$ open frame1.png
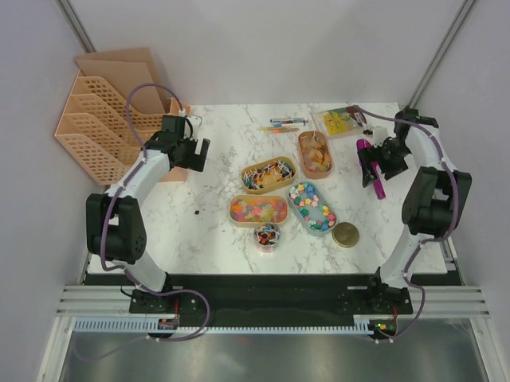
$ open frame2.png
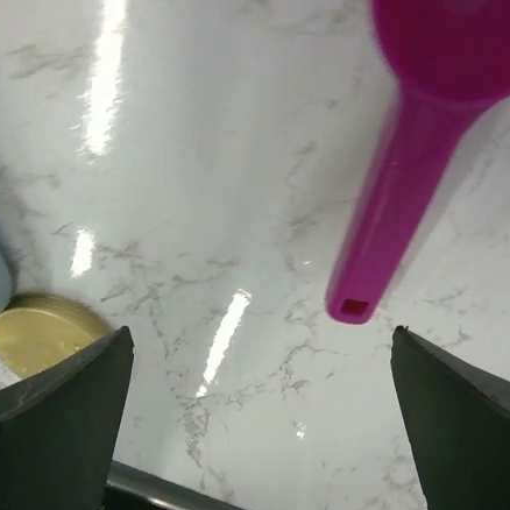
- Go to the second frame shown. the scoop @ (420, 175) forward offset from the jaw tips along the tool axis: 57mm
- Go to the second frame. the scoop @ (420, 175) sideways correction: right 59mm
